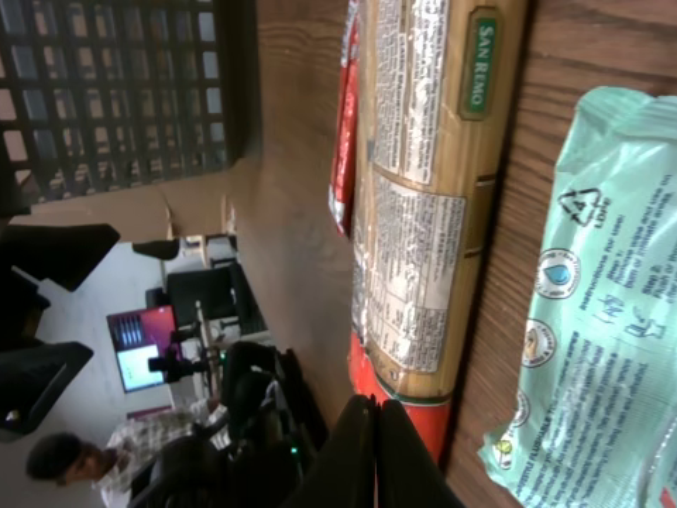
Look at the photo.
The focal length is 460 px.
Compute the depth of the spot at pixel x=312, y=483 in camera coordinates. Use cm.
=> 6.0 cm
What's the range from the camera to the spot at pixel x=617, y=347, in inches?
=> 3.7 in
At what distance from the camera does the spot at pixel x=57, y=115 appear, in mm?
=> 454 mm
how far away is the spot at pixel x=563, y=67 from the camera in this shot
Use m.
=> 0.131 m
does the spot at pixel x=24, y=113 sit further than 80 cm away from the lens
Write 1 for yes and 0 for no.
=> 0
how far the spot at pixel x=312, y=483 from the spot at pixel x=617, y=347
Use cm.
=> 7.3 cm
